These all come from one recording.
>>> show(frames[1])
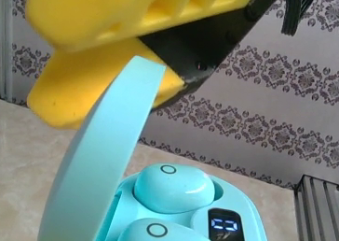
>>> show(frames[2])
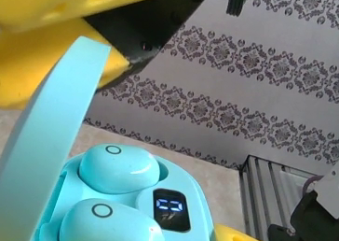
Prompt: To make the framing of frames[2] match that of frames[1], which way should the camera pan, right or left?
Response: left

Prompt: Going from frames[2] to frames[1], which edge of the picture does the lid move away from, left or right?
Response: left

